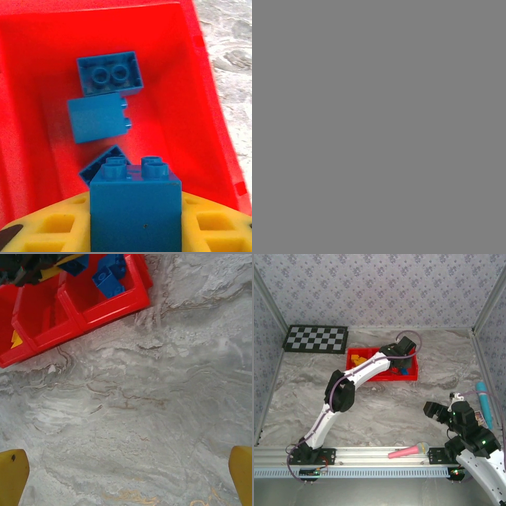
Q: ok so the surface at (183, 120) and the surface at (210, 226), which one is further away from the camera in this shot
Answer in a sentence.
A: Seen from the camera, of the surface at (183, 120) and the surface at (210, 226) the further one is the surface at (183, 120).
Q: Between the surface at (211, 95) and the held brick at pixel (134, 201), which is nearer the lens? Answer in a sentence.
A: Measured from the camera, the closer of the held brick at pixel (134, 201) and the surface at (211, 95) is the held brick at pixel (134, 201).
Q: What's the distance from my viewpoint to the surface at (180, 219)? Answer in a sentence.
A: The surface at (180, 219) appears at a camera distance of 6.8 cm.
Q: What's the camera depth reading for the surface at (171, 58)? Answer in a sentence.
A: Along the camera's viewing axis, the surface at (171, 58) is 14.5 cm out.
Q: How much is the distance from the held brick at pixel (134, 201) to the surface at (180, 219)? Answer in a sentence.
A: distance from the held brick at pixel (134, 201) to the surface at (180, 219) is roughly 1.7 cm
